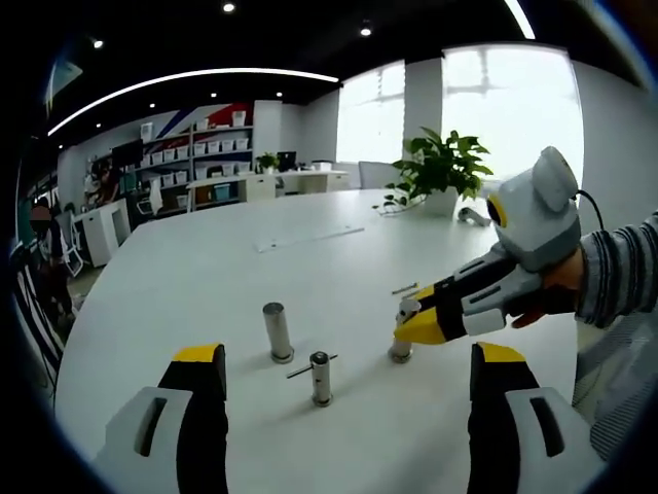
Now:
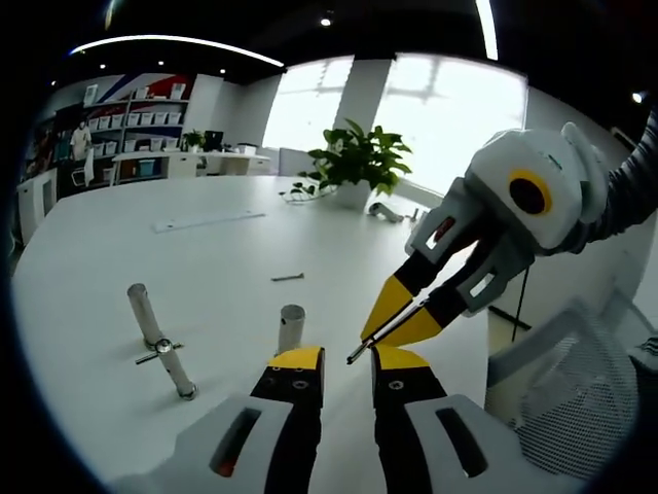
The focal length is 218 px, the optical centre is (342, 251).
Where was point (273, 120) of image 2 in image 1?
[343, 135]
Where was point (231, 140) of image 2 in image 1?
[305, 158]
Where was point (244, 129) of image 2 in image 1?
[314, 146]
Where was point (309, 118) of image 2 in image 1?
[378, 129]
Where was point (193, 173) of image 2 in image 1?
[273, 193]
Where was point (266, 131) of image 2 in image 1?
[338, 146]
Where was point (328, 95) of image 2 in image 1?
[390, 103]
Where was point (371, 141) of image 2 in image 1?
[450, 146]
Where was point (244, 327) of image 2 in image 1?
[369, 336]
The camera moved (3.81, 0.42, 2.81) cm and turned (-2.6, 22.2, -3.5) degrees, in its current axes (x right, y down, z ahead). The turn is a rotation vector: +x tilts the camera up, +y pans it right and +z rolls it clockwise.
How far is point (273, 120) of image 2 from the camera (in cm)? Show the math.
Same point in image 1: (343, 135)
Lens distortion: too large to triangulate
Depth by eye ≈ 378.5 cm
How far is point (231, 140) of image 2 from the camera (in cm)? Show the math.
Same point in image 1: (305, 158)
Lens distortion: too large to triangulate
Depth by eye ≈ 462.6 cm
